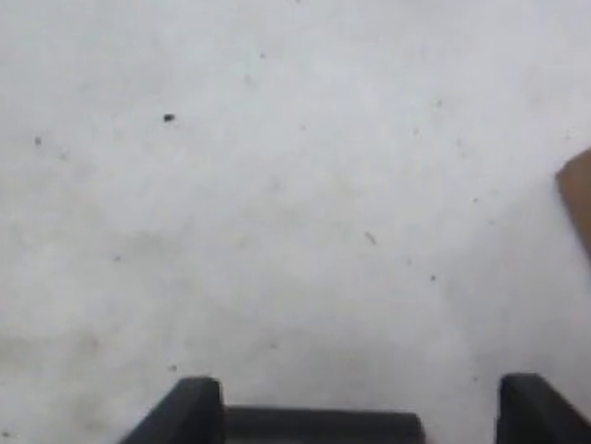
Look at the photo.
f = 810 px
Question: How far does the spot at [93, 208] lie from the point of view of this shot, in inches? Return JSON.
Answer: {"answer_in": 5.8}

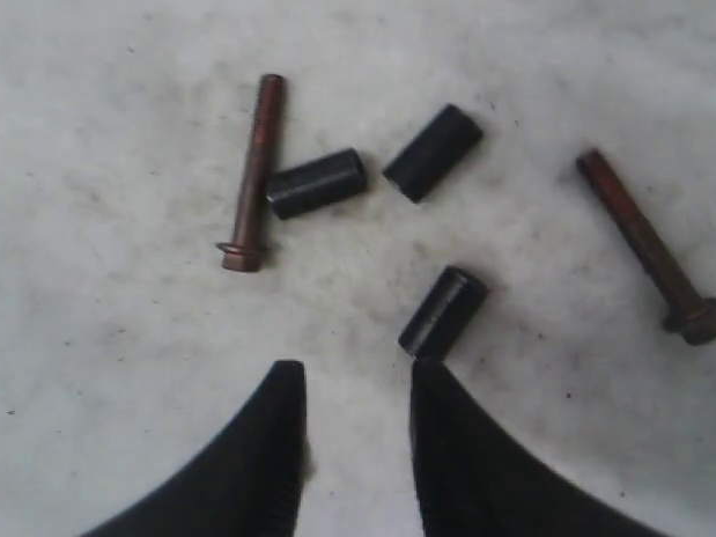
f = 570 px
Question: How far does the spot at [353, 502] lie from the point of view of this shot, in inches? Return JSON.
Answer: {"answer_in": 8.9}

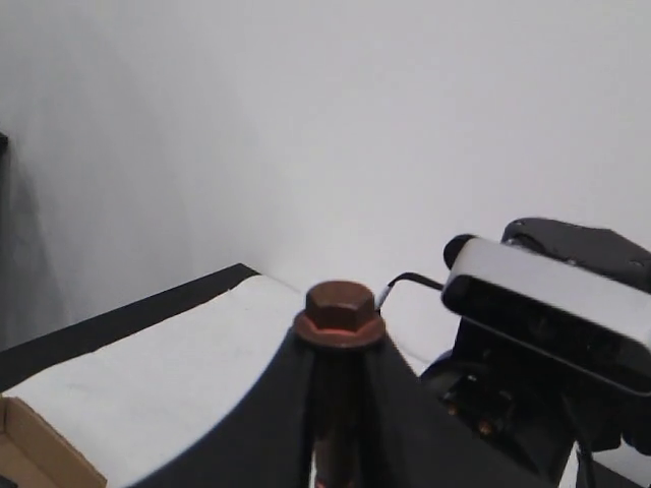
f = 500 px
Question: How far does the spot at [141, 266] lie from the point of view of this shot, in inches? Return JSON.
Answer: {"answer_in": 44.1}

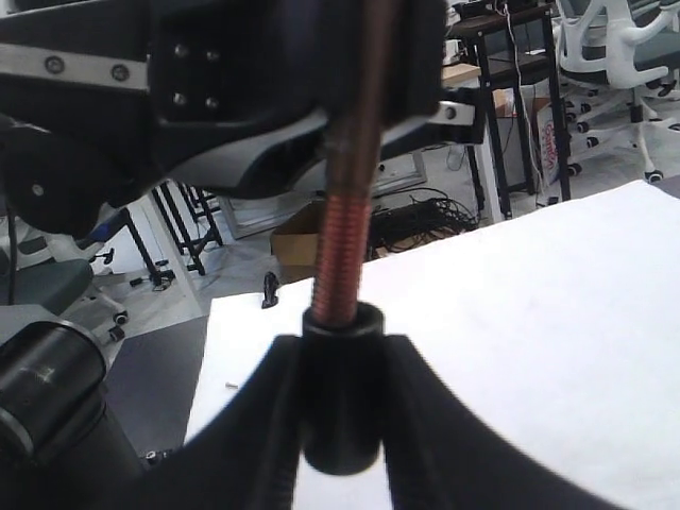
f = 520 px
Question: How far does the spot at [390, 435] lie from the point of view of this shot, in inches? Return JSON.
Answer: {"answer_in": 4.1}

